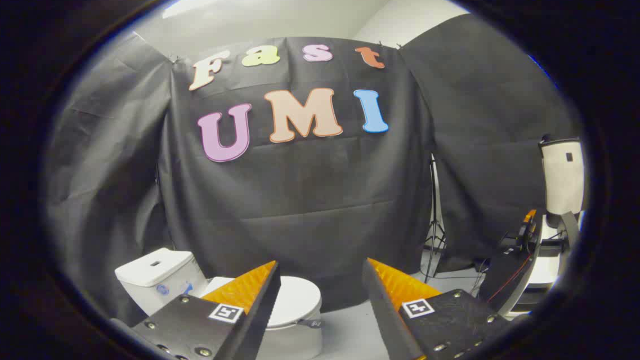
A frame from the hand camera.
Distance from the spot at pixel [281, 196] to the light stand seen at [434, 220] in centimetres? Use a full sentence.
The spot at pixel [281, 196] lies at a distance from the light stand seen at [434, 220] of about 93.2 centimeters.
whats closer to the camera the light stand seen at [434, 220] or the spot at pixel [189, 236]
Use a full sentence.
The nearer to the camera, of the light stand seen at [434, 220] and the spot at pixel [189, 236], is the spot at pixel [189, 236].
Give me the direct distance from the spot at pixel [190, 172] to the spot at pixel [372, 121]. Measure in centimetres. Use a full sentence.
The spot at pixel [190, 172] and the spot at pixel [372, 121] are 105.7 centimeters apart.
